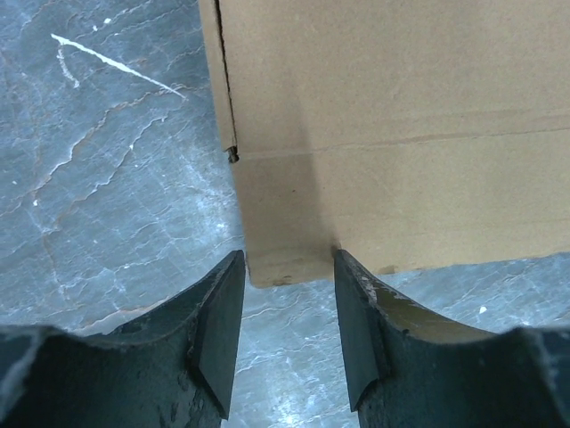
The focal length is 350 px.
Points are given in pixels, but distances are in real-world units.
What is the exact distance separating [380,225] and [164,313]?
9.8 centimetres

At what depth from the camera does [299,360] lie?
22.4 centimetres

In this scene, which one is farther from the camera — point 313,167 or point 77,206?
point 77,206

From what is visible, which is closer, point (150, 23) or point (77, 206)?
point (150, 23)

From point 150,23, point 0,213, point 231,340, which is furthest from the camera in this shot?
point 0,213

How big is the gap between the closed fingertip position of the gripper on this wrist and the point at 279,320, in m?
0.081

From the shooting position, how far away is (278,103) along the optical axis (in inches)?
4.97

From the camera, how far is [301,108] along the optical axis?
0.128 metres

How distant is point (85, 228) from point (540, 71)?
23.0cm

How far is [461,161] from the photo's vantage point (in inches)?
5.57

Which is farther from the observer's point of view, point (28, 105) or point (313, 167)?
point (28, 105)

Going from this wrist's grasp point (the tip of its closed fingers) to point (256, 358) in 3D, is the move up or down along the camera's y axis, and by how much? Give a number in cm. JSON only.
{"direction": "down", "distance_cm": 7.4}

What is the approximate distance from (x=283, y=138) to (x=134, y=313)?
0.493 ft

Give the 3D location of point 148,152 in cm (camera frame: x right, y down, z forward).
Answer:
(-7.6, -3.3, 18.4)

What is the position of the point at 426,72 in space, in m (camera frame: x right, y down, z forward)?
(0.051, -0.053, 0.131)

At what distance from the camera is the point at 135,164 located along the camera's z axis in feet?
0.608

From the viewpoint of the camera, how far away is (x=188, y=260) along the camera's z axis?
202 mm

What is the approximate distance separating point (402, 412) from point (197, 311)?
50 mm

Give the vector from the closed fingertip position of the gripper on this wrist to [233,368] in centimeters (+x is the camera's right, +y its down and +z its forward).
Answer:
(-1.8, 3.6, -2.7)

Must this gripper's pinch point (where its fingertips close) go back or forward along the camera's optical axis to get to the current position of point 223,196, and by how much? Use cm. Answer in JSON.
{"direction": "forward", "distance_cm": 4.3}

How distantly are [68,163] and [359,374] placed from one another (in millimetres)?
178

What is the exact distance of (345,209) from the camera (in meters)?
0.146

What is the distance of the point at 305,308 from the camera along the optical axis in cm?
21.4

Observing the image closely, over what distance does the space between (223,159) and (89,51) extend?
0.271 feet

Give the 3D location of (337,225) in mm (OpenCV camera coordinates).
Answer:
(20, 5, 148)

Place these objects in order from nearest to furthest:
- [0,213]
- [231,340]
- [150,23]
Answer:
[231,340] < [150,23] < [0,213]

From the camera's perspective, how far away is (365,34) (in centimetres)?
12.4
